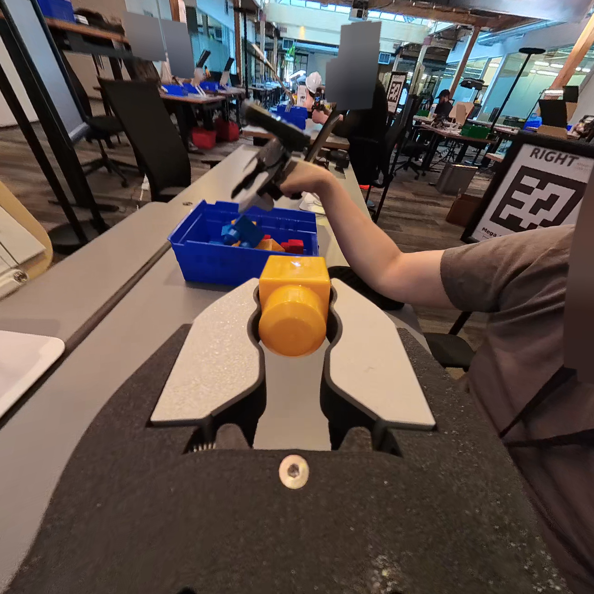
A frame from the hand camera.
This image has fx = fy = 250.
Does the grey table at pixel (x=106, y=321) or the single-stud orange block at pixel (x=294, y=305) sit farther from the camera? the grey table
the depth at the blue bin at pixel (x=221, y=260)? roughly 0.479 m
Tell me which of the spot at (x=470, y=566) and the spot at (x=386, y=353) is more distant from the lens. the spot at (x=386, y=353)
